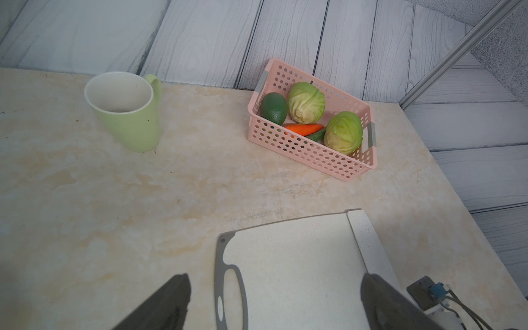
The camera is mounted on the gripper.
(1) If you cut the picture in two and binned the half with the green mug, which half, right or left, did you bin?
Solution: left
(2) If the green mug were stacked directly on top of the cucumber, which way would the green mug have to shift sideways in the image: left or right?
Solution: right
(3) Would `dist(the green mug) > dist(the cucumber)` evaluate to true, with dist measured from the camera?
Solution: no
